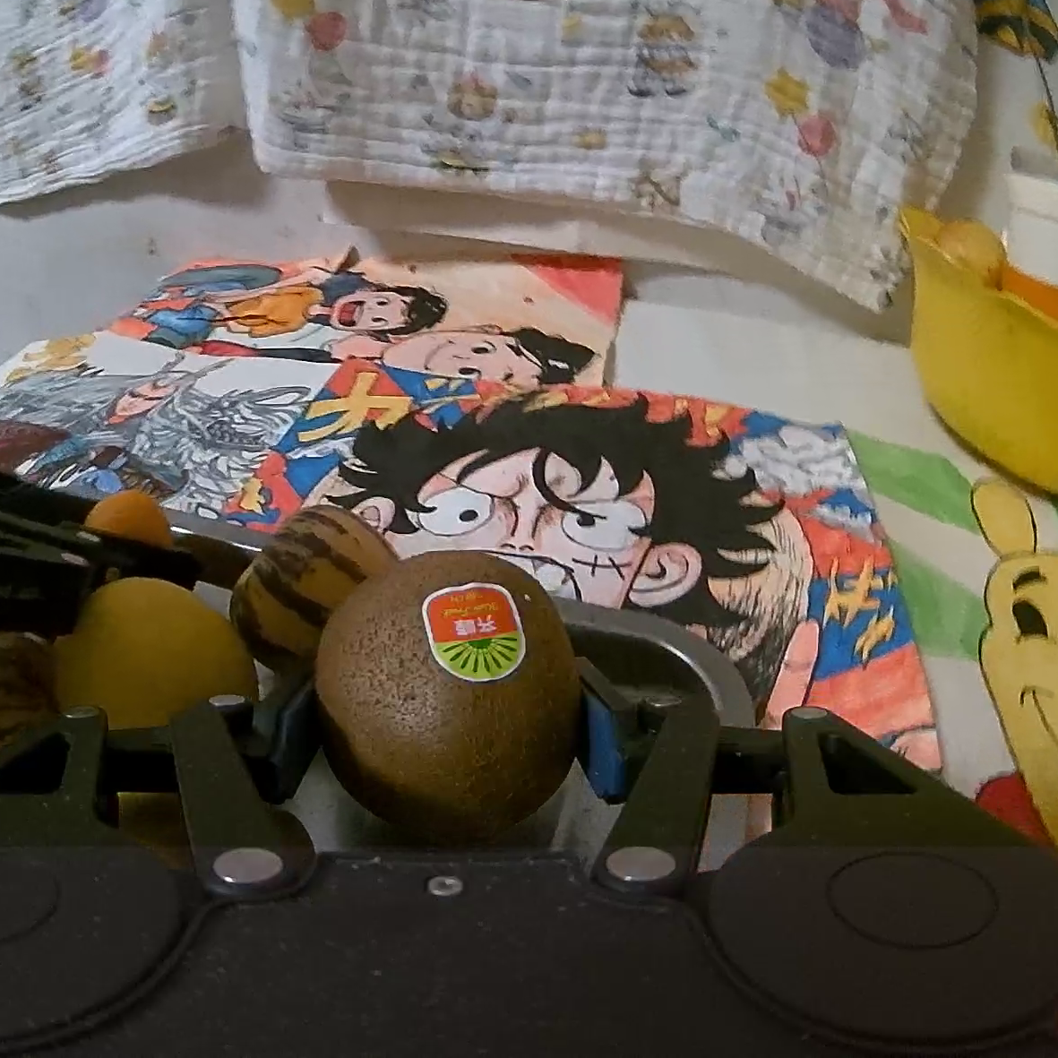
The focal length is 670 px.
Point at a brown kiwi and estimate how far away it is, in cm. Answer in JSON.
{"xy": [460, 752], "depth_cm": 10.3}
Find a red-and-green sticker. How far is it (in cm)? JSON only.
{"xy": [475, 631], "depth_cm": 11.1}
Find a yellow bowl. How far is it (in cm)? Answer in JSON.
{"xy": [1012, 392], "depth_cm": 22.2}
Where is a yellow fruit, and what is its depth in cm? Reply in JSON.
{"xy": [147, 651], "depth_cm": 14.5}
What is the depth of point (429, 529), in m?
0.253
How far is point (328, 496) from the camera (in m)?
0.272
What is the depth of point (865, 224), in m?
0.320
